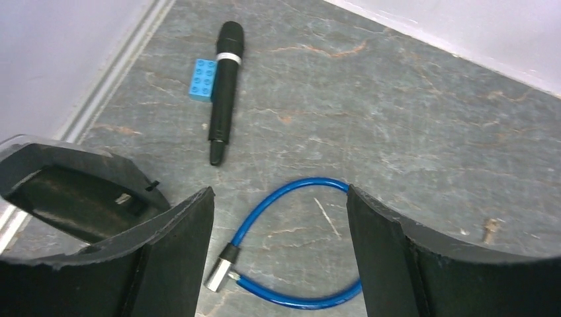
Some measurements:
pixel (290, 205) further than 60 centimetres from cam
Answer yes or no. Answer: no
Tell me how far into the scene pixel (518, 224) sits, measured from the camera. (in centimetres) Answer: It's 46.1 centimetres away.
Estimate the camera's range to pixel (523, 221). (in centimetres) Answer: That's 46.3 centimetres.
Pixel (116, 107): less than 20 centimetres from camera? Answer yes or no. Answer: no
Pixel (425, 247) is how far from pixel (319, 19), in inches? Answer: Looks like 21.1 inches.
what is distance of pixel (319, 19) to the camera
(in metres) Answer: Roughly 0.527 metres from the viewpoint.
